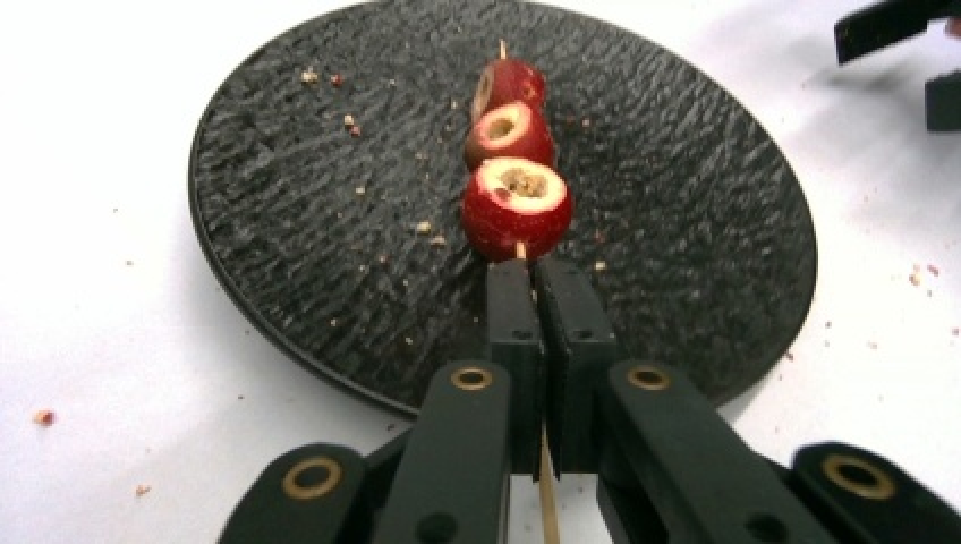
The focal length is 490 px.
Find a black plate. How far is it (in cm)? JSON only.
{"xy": [361, 295], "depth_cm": 13.4}
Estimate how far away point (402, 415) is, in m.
0.110
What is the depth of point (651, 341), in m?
0.139
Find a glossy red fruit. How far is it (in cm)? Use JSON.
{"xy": [517, 202], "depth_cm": 11.7}
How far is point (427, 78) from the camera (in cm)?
20.3
